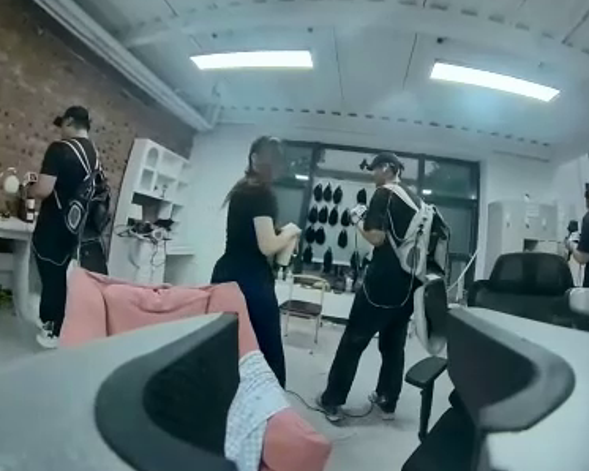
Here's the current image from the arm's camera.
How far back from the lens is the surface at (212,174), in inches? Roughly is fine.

Its depth is about 140 in.

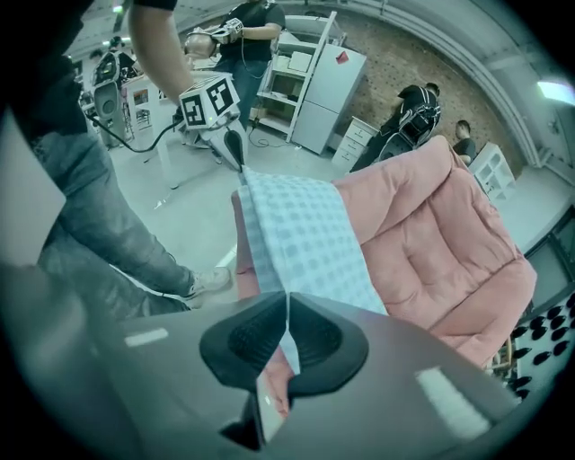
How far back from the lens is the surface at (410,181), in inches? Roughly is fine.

Its depth is about 12 in.

